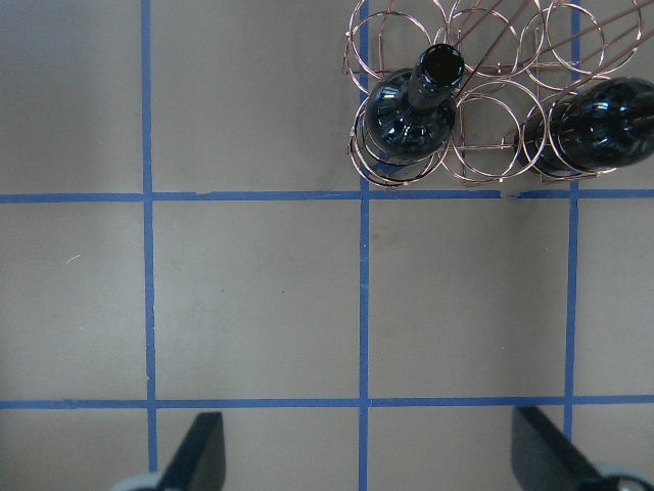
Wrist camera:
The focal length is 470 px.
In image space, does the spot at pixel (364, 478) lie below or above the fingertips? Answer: below
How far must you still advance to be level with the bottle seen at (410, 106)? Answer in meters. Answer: around 0.195 meters
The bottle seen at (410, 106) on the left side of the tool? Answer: no
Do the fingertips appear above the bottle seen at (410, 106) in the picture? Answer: no
